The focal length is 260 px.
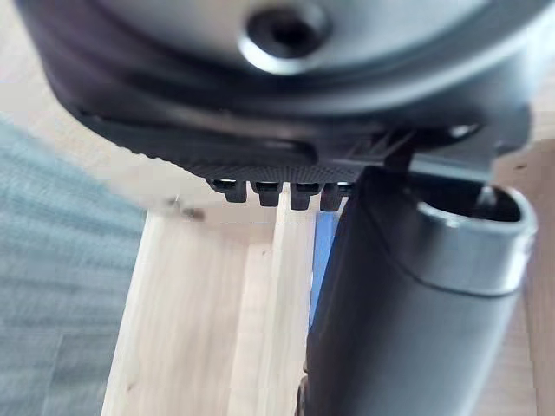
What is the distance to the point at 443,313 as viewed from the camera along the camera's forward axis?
0.133 feet

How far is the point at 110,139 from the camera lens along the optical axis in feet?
0.205

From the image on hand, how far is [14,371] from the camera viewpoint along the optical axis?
0.492 metres

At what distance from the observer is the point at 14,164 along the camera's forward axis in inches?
19.96

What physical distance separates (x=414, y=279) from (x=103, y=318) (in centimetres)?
79.0

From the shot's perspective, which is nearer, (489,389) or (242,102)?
(242,102)

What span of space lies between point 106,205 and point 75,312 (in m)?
0.255

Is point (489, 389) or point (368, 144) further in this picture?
point (489, 389)

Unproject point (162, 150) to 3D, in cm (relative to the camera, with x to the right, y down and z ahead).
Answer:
(-3.1, -1.7, 6.4)

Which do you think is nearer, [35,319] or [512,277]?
[512,277]

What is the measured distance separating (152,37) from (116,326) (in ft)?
2.605

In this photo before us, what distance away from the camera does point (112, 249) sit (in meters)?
0.654

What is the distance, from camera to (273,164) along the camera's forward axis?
0.215ft

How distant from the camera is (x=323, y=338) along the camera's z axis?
0.180ft

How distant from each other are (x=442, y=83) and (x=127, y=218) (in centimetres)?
78.3

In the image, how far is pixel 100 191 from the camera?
63.5 cm

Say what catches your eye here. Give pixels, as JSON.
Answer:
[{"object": "blue folder", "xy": [323, 260]}]

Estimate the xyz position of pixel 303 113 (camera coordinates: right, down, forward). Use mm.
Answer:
(3, -20, 50)
